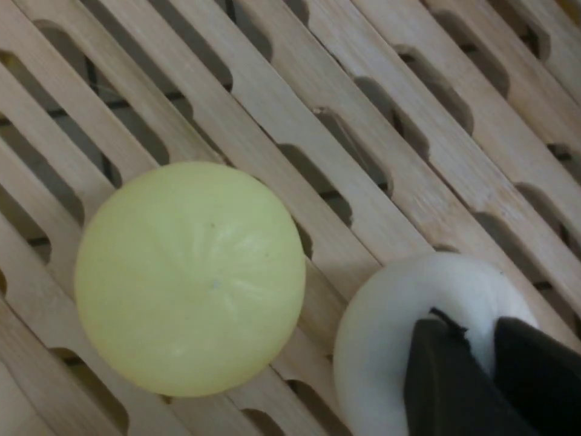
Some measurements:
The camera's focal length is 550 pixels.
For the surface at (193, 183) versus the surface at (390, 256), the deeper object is the surface at (390, 256).
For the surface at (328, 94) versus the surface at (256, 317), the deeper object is the surface at (328, 94).
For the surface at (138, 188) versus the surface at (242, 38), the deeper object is the surface at (242, 38).
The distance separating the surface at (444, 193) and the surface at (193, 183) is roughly 74 mm.
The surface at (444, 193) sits 158 mm from the camera.
